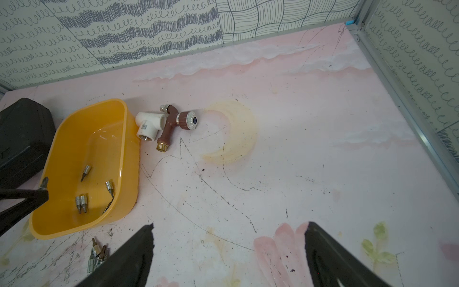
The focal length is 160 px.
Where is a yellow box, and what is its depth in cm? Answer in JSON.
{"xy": [96, 139], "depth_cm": 39.8}
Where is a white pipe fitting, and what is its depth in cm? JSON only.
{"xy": [150, 122], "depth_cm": 35.3}
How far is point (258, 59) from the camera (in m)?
0.429
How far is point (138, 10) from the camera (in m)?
0.415
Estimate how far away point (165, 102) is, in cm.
41.8
